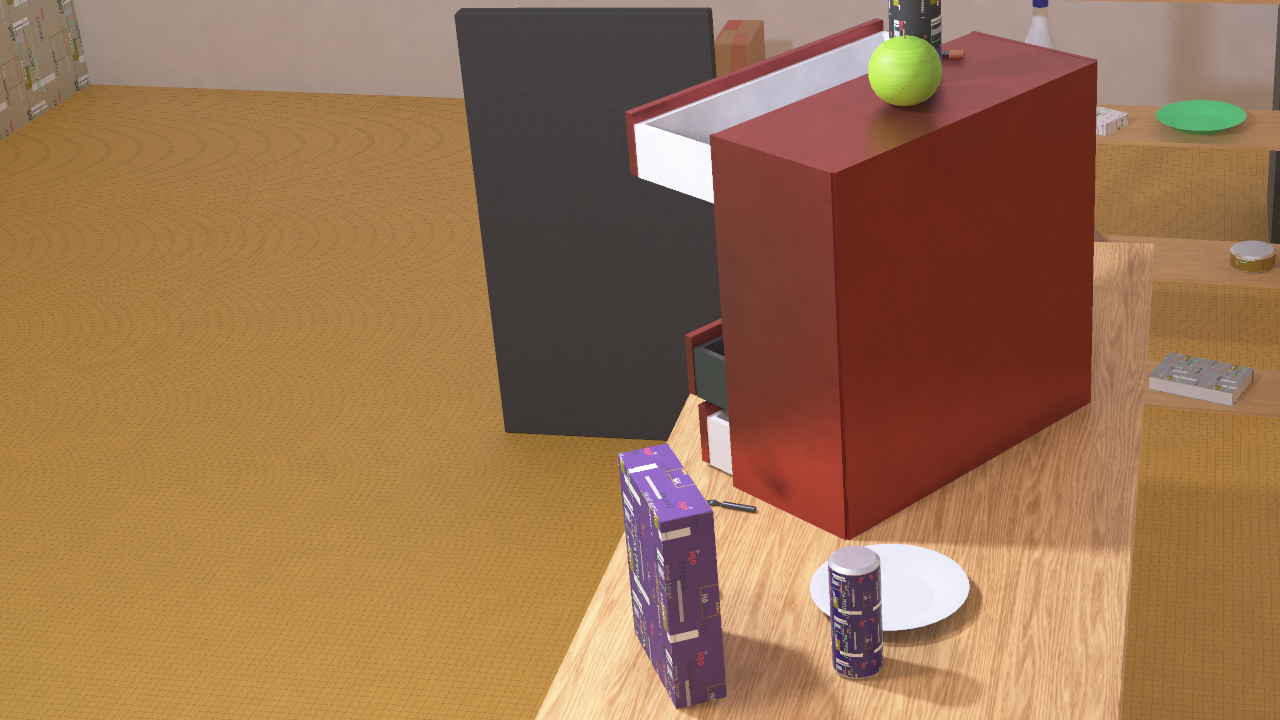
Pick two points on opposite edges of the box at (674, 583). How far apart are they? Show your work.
Actual span ~ 26.7 cm
Endpoints: (661, 445), (686, 706)
Span in pixels = sqrt((686 - 661)**2 + (706 - 445)**2) = 262 px
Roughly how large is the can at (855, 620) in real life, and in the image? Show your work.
Actual span ~ 14.1 cm
Endpoints: (853, 546), (858, 679)
Span in pixels = sqrt((858 - 853)**2 + (679 - 546)**2) = 133 px
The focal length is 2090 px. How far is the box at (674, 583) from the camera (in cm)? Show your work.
Distance = focal length * actual span / span in pixels = 2090 * 26.7 / 262 = 213.0 cm
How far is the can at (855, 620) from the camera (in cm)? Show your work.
Distance = focal length * actual span / span in pixels = 2090 * 14.1 / 133 = 221.6 cm
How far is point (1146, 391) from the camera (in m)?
4.19
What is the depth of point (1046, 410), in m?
2.59
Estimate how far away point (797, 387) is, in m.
2.37
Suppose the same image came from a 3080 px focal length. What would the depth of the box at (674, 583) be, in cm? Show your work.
Distance = focal length * actual span / span in pixels = 3080 * 26.7 / 262 = 313.9 cm
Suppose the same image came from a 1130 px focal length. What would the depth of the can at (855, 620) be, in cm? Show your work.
Distance = focal length * actual span / span in pixels = 1130 * 14.1 / 133 = 119.8 cm
